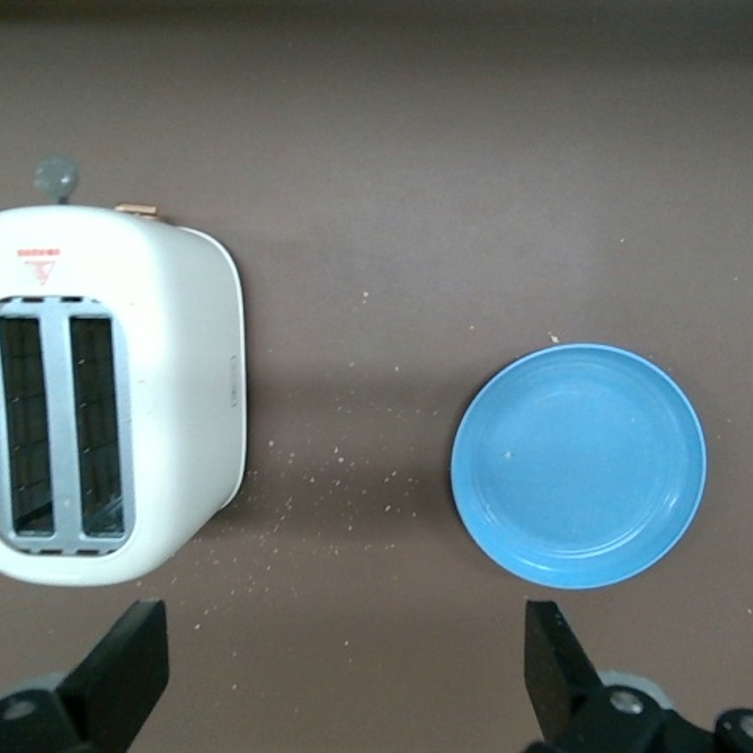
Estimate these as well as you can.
To line the gripper up with the white toaster at (93,320), it needs to move 0.159m left.
The left/right displacement of the blue plate at (578,455) relative to the tool tip is 0.166m right.
The remaining forward travel before the fingers are even with the white toaster at (93,320) is 0.193m.
